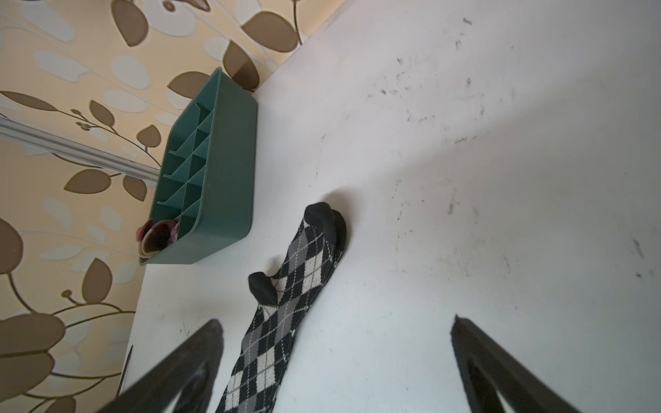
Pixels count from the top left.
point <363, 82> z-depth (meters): 0.298
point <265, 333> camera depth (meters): 0.275
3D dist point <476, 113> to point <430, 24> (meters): 0.126
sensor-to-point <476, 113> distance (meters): 0.200
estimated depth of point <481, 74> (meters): 0.207
